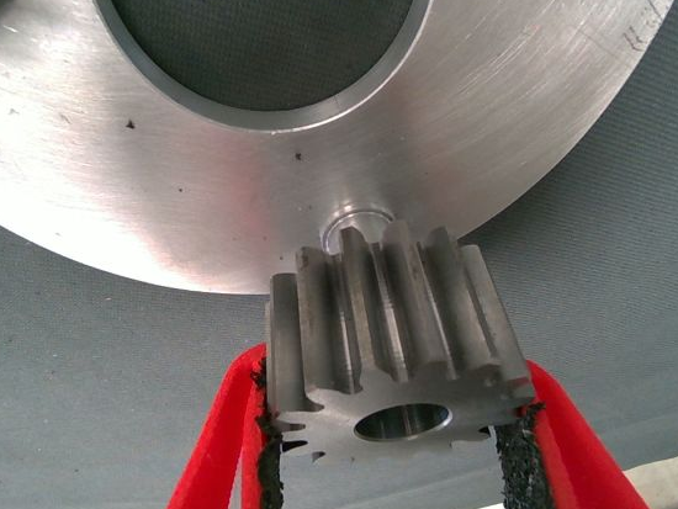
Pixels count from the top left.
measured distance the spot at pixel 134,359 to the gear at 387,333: 9.4 centimetres.
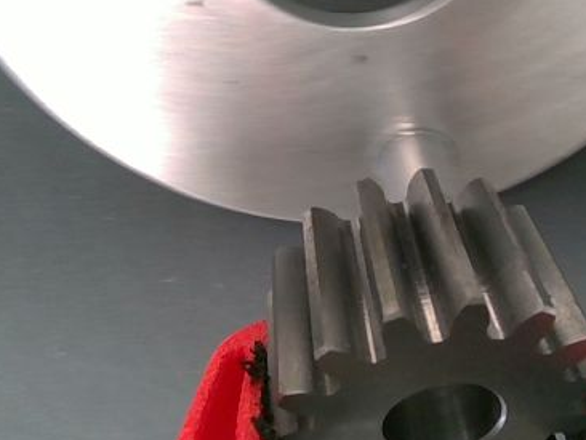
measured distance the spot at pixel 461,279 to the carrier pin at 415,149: 4.9 centimetres.
